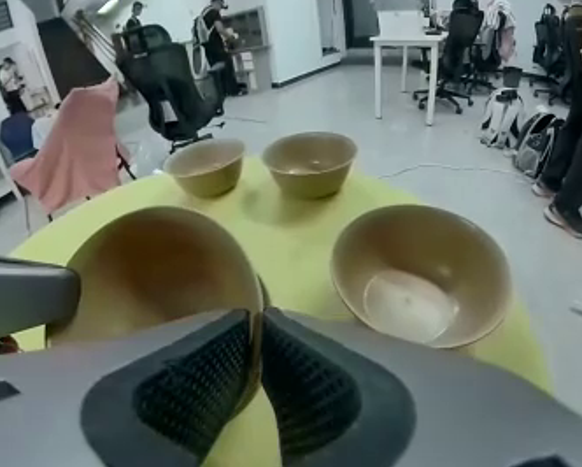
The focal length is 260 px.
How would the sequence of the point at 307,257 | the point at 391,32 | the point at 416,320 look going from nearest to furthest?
the point at 416,320 < the point at 307,257 < the point at 391,32

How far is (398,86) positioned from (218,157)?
3750 millimetres

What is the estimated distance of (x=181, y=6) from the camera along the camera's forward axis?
345.7 cm

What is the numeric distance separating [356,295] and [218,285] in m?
0.101

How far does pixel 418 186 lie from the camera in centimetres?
159.7

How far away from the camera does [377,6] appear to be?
1693 mm

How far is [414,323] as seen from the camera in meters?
0.187

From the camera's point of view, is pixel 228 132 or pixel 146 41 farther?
pixel 228 132

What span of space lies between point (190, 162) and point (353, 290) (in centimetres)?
30.1

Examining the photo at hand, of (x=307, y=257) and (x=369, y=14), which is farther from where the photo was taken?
(x=369, y=14)

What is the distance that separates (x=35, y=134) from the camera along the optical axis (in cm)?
169.5

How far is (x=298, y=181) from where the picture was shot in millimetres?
282

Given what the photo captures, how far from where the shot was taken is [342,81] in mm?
3708

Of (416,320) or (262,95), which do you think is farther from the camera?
(262,95)

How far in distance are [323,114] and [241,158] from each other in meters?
2.676

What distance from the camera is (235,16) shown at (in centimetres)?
326.0

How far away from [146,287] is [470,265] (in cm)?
22.0

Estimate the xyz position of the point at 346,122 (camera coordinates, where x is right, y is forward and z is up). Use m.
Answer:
(0.572, 2.467, 1.084)

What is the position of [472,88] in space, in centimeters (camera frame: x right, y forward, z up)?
(252.6, 292.9, 181.2)

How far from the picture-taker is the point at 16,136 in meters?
1.823

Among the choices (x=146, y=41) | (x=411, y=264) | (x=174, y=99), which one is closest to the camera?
(x=411, y=264)

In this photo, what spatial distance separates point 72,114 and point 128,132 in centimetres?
251.0

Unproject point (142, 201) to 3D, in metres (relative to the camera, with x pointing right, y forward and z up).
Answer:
(-0.221, 0.357, 0.043)
